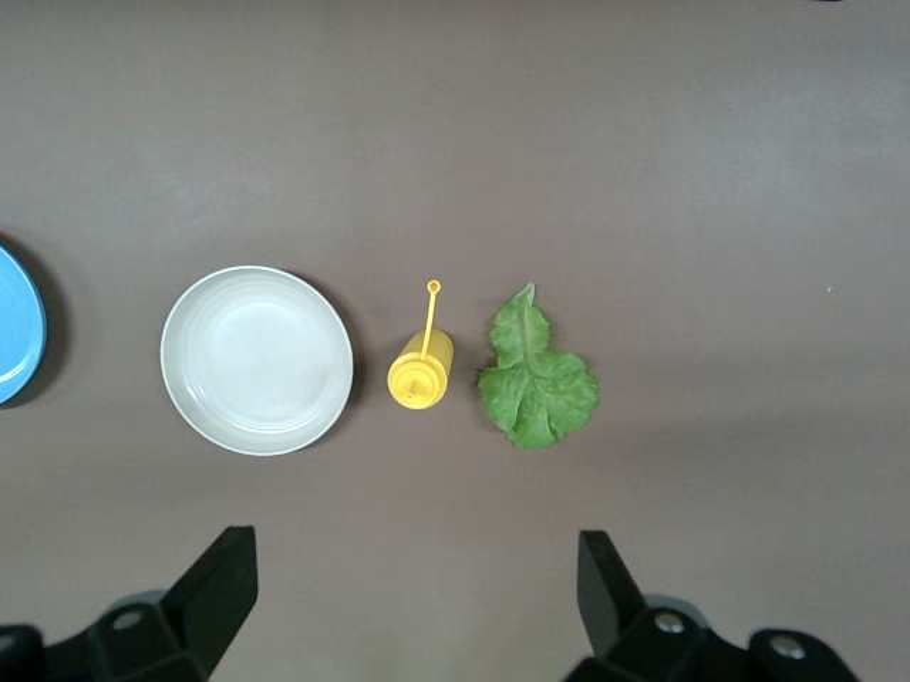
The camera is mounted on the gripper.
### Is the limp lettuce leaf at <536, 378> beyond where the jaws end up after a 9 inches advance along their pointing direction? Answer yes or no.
Yes.

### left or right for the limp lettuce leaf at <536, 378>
Going by the photo, right.

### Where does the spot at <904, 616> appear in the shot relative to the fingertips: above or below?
In the shot, the spot at <904, 616> is below the fingertips.

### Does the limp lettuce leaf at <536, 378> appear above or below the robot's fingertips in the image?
In the image, the limp lettuce leaf at <536, 378> is above the robot's fingertips.

